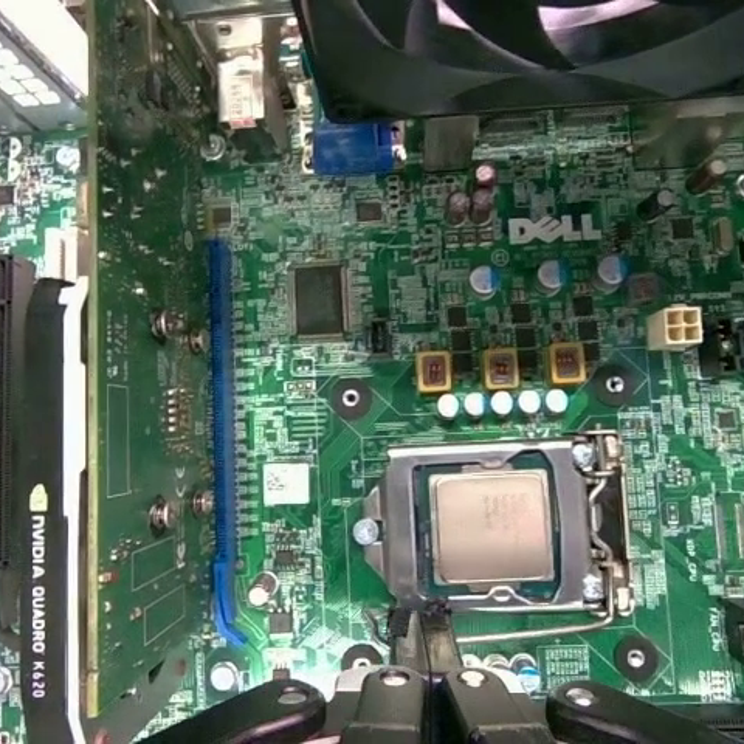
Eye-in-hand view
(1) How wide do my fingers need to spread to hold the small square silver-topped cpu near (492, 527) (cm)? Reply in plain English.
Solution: The width across the small square silver-topped cpu near (492, 527) works out to 3.2 cm.
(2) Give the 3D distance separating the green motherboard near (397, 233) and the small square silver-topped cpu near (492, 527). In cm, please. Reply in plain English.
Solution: The estimated distance from the small square silver-topped cpu near (492, 527) to the green motherboard near (397, 233) is 8.9 cm.
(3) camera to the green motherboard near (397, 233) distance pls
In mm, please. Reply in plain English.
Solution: The distance between the lens and the green motherboard near (397, 233) is 182 mm.
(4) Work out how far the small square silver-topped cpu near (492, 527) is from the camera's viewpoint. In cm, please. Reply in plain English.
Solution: The camera is separated from the small square silver-topped cpu near (492, 527) by 16.7 cm.
